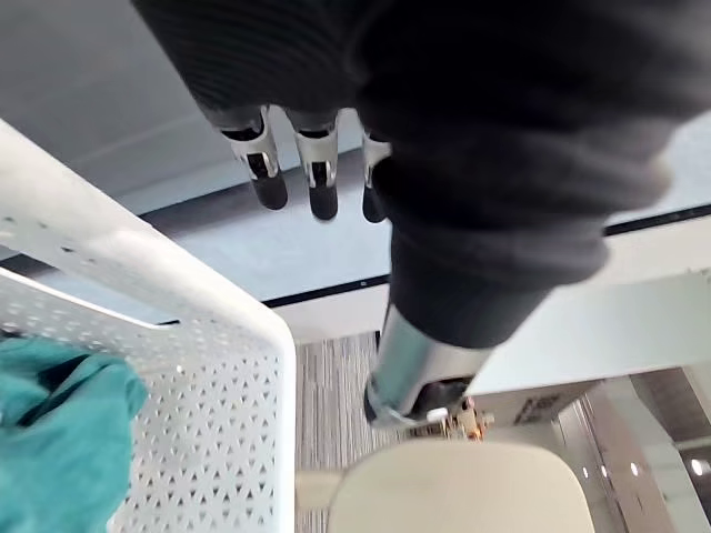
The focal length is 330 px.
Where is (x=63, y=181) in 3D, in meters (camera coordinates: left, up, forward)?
(0.079, 0.025, 0.088)

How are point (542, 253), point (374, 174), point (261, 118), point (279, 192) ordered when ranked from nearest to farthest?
point (542, 253) → point (374, 174) → point (261, 118) → point (279, 192)

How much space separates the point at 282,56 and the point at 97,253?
8.7cm

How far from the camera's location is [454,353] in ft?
0.257

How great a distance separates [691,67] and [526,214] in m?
0.024

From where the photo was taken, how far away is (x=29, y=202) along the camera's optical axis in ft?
0.272

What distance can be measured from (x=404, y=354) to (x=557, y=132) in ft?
0.193

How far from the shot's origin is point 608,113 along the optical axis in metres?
0.042

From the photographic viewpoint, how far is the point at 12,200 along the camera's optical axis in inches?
3.17

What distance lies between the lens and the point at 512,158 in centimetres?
4.6

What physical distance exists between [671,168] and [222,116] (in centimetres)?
31.5

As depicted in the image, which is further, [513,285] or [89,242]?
[89,242]

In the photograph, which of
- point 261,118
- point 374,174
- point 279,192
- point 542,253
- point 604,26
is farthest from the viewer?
point 279,192

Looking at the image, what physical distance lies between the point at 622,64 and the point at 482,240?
0.027 m

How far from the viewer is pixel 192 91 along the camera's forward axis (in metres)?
0.079

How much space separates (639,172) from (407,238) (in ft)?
0.122

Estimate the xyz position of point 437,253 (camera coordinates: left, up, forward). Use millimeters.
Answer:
(-14, 5, 63)

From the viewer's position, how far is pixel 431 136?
51 millimetres

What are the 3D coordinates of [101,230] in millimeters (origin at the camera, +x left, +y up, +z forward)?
(79, 14, 100)

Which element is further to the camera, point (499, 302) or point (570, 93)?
point (499, 302)

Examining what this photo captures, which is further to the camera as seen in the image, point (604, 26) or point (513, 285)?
point (513, 285)

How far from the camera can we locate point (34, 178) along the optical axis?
0.265 feet

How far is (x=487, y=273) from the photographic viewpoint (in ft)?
0.200
